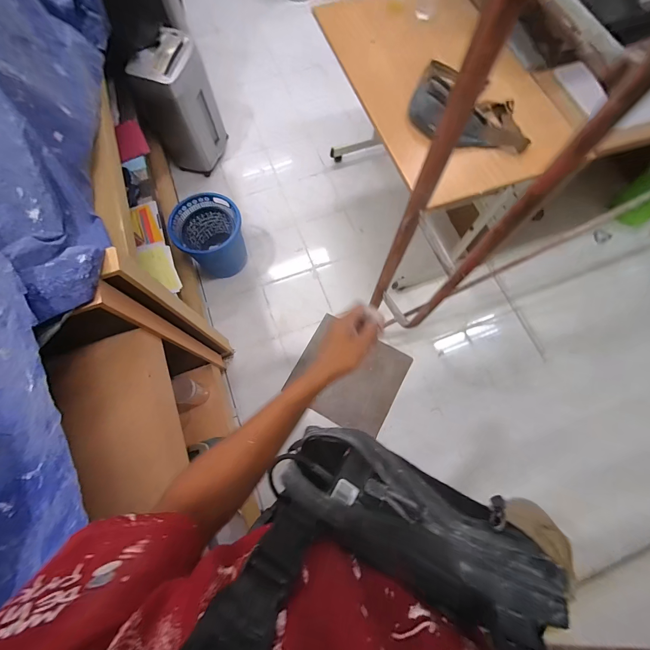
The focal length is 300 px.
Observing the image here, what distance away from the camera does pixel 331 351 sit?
426mm

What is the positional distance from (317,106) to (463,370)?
1934mm

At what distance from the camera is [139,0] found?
56.39 inches

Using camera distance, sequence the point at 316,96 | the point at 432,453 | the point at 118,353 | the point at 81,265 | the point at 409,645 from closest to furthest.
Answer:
the point at 409,645, the point at 81,265, the point at 118,353, the point at 432,453, the point at 316,96

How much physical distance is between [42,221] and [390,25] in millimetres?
1373

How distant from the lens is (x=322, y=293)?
1.563 metres

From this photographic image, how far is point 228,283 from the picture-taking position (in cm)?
159.1

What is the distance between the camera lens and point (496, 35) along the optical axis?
0.345 metres

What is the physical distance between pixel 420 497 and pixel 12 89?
112.2cm

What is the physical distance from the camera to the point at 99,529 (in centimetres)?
26.3

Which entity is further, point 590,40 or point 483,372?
point 483,372

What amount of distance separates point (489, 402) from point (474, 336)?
1.021ft

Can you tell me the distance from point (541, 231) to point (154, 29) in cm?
242.7

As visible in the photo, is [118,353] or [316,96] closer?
[118,353]

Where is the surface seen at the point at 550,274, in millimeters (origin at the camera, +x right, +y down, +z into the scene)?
(1273, -283, 1680)

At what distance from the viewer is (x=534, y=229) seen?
6.079 feet

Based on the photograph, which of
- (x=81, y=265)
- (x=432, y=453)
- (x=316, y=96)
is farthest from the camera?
(x=316, y=96)

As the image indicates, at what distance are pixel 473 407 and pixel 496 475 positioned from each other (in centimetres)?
28.8

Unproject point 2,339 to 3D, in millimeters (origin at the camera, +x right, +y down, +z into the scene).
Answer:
(-560, 26, 515)

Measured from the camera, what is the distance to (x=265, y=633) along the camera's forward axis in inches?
6.25

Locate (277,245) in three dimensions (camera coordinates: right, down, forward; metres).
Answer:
(-0.262, -0.441, 1.652)

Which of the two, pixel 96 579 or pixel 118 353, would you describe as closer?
pixel 96 579

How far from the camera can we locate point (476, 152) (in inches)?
36.08
